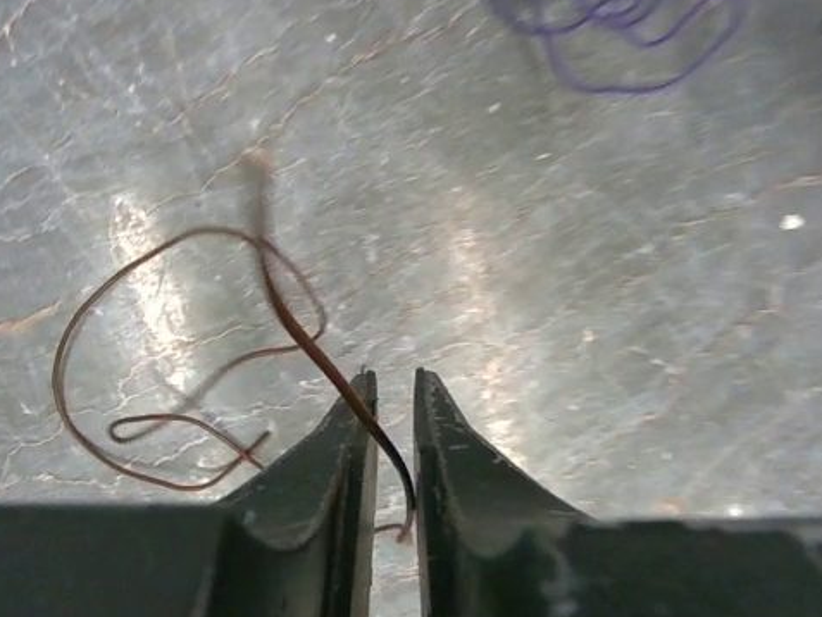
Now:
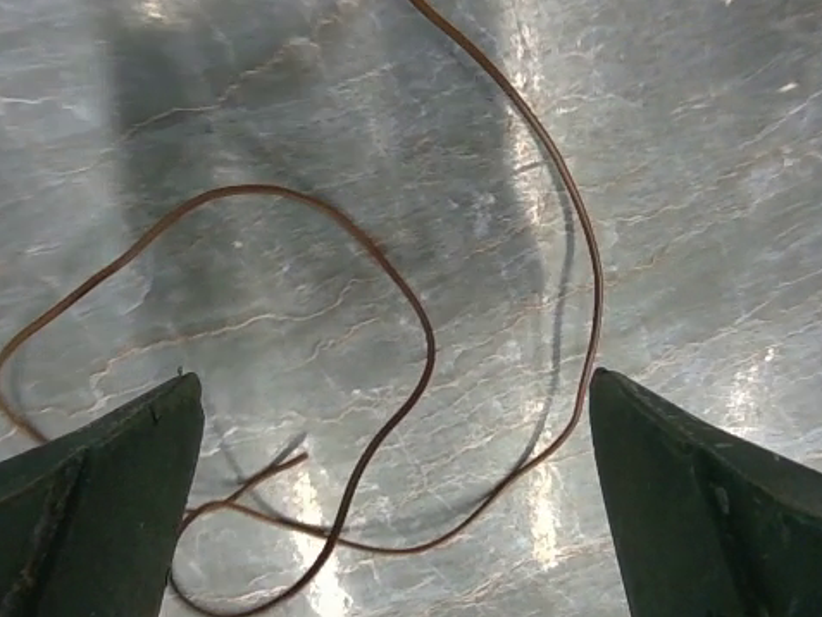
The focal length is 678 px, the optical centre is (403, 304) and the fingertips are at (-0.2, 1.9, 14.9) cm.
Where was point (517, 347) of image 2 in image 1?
[411, 340]
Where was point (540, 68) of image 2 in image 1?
[391, 155]
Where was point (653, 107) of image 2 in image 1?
[464, 173]
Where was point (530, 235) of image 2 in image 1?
[404, 259]
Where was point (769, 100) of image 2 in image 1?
[535, 164]
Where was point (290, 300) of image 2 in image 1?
[253, 315]
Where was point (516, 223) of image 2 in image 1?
[394, 251]
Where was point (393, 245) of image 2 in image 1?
[317, 272]
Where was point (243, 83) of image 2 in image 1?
[218, 175]
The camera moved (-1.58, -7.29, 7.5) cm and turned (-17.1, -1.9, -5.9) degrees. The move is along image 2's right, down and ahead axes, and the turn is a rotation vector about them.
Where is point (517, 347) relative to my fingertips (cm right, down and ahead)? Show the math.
In image 1: (411, 340)
Lens distortion: small
With the camera's turn undone = (411, 340) rotated by (17.1, 1.9, 5.9) degrees = (441, 136)
Disparity in y = 136 - 347 = -211 px
Pixels from centre = 136 - 304 = -168 px
Depth = (focal length * move down - pixels from centre * move ahead) / disparity = (678 * (-7.29) - (-168) * 7.5) / (-211) = (-4942.62 - (-1260)) / (-211) = -3682.62 / (-211) = 17.5 cm
Right of the camera = (x - centre x) * depth / focal length = (517 - 403) * 17.5 / 678 = 2.9 cm
Down from the camera = (y - centre y) * depth / focal length = (347 - 304) * 17.5 / 678 = 1.1 cm
Offset = (right, down, depth) - fingertips = (2.9, 1.1, 17.5) - (-0.2, 1.9, 14.9) = (3.1, -0.8, 2.6) cm
Is that point where the fingertips would close? no
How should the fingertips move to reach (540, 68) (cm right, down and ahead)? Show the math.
In image 1: (391, 155)
Lens distortion: small
With the camera's turn undone = (391, 155) rotated by (17.1, 1.9, 5.9) degrees = (442, -79)
Disparity in y = -79 - 68 = -147 px
Pixels from centre = -79 - 304 = -383 px
Depth = (focal length * move down - pixels from centre * move ahead) / disparity = (678 * (-7.29) - (-383) * 7.5) / (-147) = (-4942.62 - (-2872.5)) / (-147) = -2070.12 / (-147) = 14.1 cm
Right of the camera = (x - centre x) * depth / focal length = (540 - 403) * 14.1 / 678 = 2.8 cm
Down from the camera = (y - centre y) * depth / focal length = (68 - 304) * 14.1 / 678 = -4.9 cm
Offset = (right, down, depth) - fingertips = (2.8, -4.9, 14.1) - (-0.2, 1.9, 14.9) = (3.0, -6.8, -0.8) cm
Is that point where the fingertips would close? no
